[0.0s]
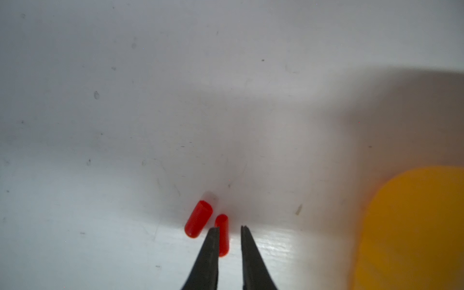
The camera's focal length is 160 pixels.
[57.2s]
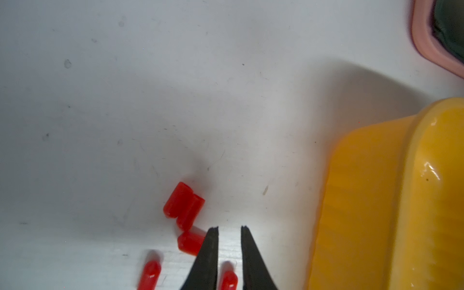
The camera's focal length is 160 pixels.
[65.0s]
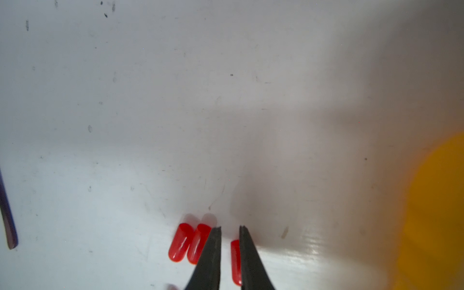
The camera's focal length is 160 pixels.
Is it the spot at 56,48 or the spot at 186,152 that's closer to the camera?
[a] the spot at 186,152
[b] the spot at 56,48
[a] the spot at 186,152

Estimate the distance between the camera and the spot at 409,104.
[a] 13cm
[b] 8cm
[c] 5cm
[b] 8cm

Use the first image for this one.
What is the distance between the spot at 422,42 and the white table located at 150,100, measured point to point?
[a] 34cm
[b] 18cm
[b] 18cm

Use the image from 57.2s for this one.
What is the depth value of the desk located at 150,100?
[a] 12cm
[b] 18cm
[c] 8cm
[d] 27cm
[a] 12cm

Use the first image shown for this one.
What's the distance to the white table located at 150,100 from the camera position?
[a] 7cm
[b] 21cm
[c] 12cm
[c] 12cm

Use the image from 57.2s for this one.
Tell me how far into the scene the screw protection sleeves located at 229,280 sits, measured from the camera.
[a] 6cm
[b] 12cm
[b] 12cm

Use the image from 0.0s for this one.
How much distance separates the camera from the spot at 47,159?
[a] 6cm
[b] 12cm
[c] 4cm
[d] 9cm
[b] 12cm

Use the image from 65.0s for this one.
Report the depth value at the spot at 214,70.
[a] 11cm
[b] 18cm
[a] 11cm

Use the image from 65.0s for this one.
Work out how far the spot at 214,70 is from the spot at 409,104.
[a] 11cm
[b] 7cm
[a] 11cm

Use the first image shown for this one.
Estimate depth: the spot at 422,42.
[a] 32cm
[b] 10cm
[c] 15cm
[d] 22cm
[b] 10cm

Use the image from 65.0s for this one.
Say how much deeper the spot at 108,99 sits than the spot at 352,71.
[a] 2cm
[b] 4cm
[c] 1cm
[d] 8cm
[b] 4cm

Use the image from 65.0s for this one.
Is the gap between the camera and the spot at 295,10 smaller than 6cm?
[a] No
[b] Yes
[a] No

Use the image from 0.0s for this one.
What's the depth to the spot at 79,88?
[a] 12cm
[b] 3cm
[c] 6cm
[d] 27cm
[a] 12cm

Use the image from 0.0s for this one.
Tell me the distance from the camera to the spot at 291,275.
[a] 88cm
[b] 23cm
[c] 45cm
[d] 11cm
[d] 11cm

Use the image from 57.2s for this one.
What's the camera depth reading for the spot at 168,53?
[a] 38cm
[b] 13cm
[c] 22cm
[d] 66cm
[b] 13cm

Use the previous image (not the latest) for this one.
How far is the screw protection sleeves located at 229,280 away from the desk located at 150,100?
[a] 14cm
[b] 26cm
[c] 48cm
[a] 14cm

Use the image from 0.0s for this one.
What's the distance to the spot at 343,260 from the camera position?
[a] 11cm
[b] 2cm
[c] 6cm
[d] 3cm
[a] 11cm

